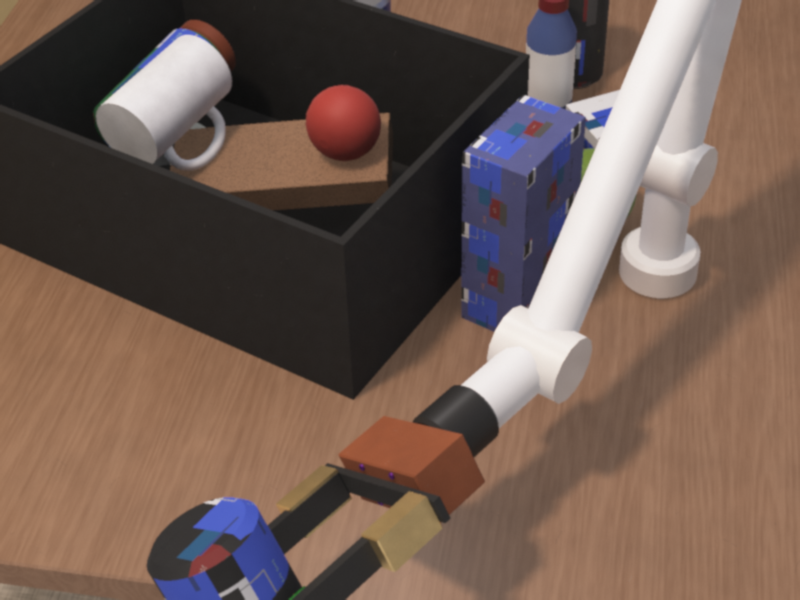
(1) Is the mug at 168,104 less than 2 meters from the camera? Return a boolean.
Solution: True
(2) Is the separation between the box at 516,205 and the camera under 0.8 meters? Return a boolean.
Solution: False
(3) Would you say pixel 414,131 is behind pixel 186,197, depth-wise, from the camera's view? Return a boolean.
Solution: True
(4) What is the distance between the camera and the bottle at 551,53? Measure in meters. Roughly is fine.
Solution: 1.4 meters
